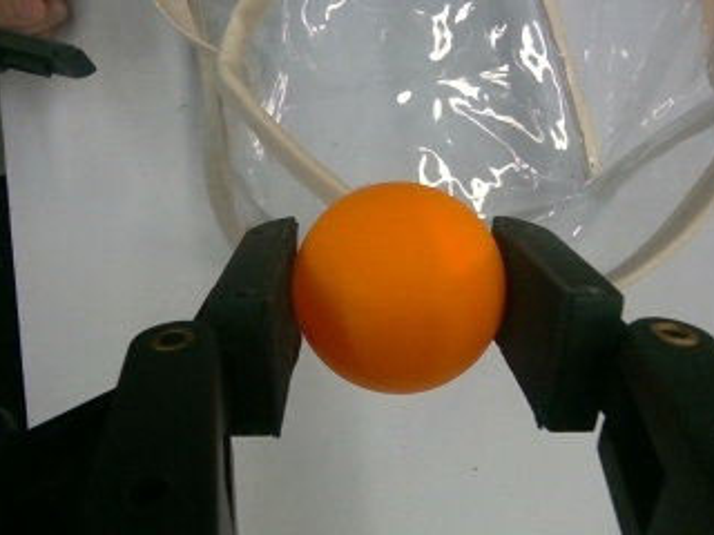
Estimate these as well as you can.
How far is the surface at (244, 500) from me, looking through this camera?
31.8 centimetres.

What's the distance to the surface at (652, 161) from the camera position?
32.5 centimetres.

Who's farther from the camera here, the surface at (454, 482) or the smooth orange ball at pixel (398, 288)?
The surface at (454, 482).

